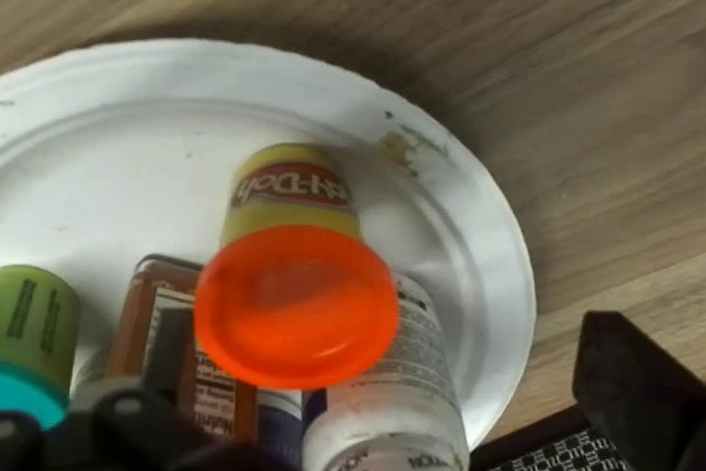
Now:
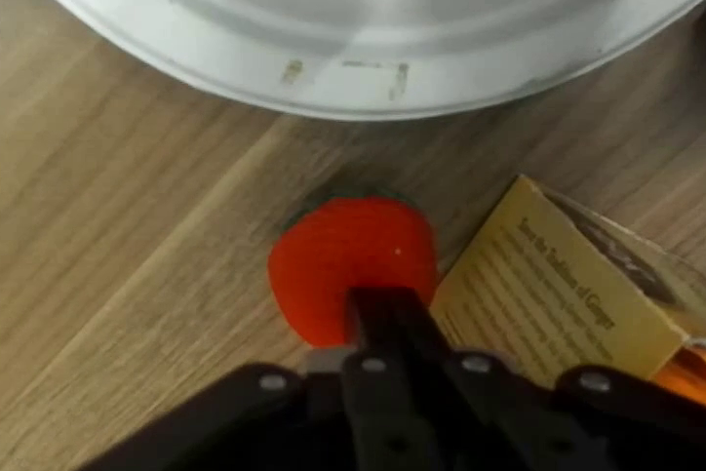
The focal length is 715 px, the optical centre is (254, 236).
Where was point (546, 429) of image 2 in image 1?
on the gripper
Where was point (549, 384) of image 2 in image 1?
on the gripper
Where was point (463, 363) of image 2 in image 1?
on the gripper
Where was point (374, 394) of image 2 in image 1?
on the gripper
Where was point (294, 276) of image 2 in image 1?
out of view
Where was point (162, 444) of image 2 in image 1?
on the gripper
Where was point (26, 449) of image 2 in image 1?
out of view
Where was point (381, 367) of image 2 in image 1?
on the gripper
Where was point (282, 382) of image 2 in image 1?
on the gripper
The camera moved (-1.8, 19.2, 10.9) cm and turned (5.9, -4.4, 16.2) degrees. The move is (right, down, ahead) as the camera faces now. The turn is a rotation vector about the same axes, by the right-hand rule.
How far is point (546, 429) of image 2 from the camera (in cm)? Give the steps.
Same point in image 1: it moves with the camera, so can't triangulate
Estimated depth ≈ 10.1 cm
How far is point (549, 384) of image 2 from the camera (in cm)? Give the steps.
Same point in image 1: it moves with the camera, so can't triangulate
Estimated depth ≈ 15.8 cm
